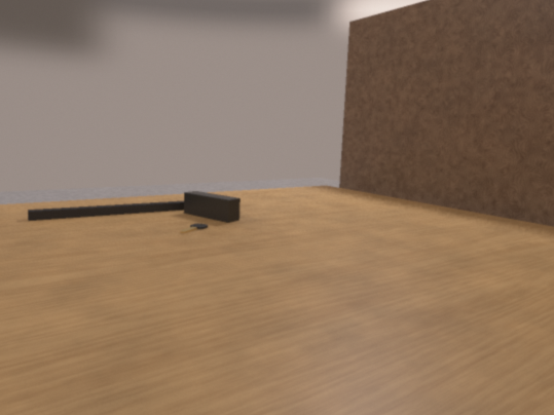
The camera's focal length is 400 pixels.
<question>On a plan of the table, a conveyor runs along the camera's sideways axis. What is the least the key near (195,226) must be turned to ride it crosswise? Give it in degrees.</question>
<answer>23°</answer>
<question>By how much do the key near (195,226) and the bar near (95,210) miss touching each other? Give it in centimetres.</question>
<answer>11 centimeters</answer>
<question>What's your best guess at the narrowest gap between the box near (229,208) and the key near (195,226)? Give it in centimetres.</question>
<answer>4 centimeters</answer>
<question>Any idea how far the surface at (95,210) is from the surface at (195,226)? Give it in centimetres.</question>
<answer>16 centimeters</answer>
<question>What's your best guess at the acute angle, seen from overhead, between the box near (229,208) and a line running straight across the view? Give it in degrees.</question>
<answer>34°</answer>
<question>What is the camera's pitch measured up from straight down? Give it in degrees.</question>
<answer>79°</answer>
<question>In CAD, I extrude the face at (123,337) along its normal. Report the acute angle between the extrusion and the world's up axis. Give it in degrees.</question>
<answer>0°</answer>
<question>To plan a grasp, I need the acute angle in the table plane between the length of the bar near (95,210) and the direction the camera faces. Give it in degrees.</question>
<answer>55°</answer>
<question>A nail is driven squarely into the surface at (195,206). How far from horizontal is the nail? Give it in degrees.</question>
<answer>0°</answer>
